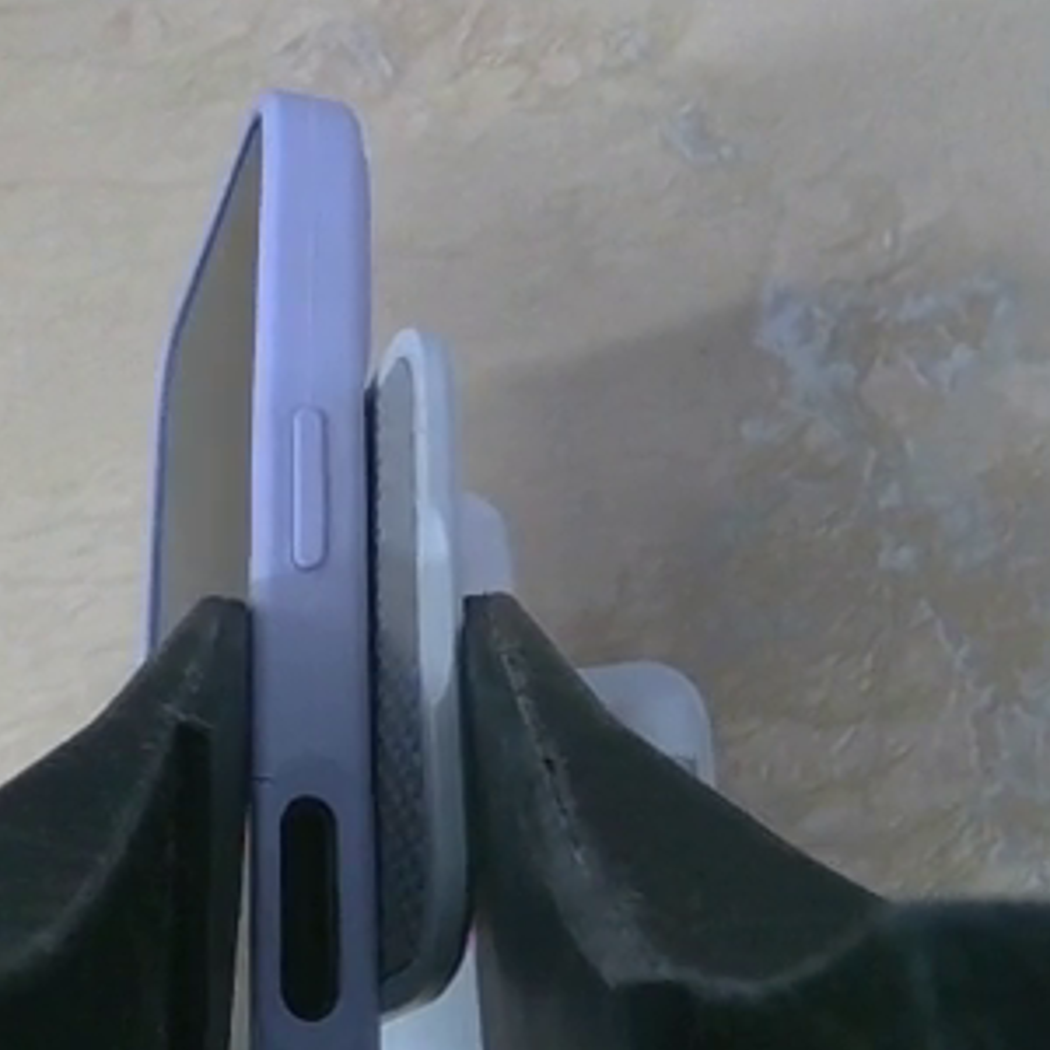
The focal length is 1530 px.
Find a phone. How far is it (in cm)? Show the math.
Location: (411, 400)
Edges: (408, 330), (424, 1002)
Size in pixels = √((424 - 408)² + (1002 - 330)²) = 672 px
Physical size ≈ 5.9 cm
Depth = focal length · physical size / size in pixels = 1530 · 5.9 / 672 = 13.4 cm
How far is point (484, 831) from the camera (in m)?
0.117
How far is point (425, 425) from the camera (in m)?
0.138
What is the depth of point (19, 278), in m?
0.319
